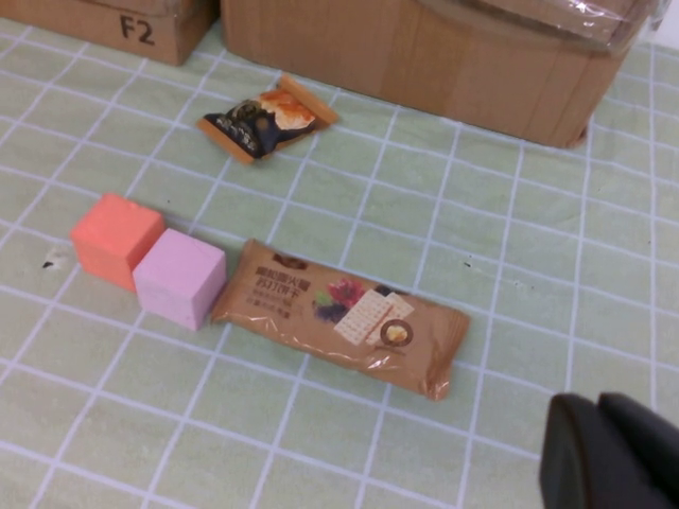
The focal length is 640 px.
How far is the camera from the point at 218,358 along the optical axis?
35.2cm

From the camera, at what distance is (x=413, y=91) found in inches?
18.68

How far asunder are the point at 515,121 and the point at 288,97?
0.164m

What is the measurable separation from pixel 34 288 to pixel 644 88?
0.484 m

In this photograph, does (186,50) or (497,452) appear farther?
(186,50)

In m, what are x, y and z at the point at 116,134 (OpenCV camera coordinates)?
(-0.151, -0.093, 0.444)

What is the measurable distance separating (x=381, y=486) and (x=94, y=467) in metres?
0.139

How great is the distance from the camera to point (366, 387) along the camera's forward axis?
35.1 centimetres

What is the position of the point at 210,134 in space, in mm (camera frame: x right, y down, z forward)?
(-86, -92, 439)

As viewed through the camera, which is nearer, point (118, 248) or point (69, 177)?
point (118, 248)

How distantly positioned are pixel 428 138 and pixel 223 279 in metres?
0.197

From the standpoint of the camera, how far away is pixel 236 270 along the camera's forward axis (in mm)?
374

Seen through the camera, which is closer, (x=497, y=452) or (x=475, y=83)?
(x=497, y=452)

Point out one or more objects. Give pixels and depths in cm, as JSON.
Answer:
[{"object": "brown bar", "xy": [345, 314], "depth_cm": 35.8}]

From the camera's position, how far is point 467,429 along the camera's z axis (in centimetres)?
34.3

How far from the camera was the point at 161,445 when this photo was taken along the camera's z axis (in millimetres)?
322

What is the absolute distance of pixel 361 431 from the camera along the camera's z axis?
1.102 ft

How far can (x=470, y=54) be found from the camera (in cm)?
43.3
